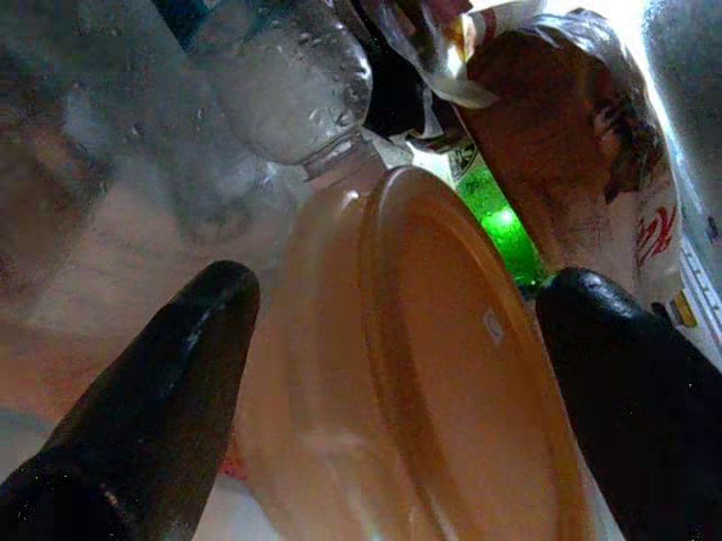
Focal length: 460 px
Depth to the spot at 485,286, please. Roughly is fine.
Answer:
The spot at 485,286 appears at a camera distance of 210 millimeters.
Please tell me the depth of the spot at 229,303 as seen from the camera. Roughly is fine.
Answer:
The photo places the spot at 229,303 at a depth of 82 millimeters.
Figure out whether the spot at 209,365 or the spot at 639,77 is nearer the camera.
Answer:
In the comparison between the spot at 639,77 and the spot at 209,365, the closer to the camera is the spot at 209,365.
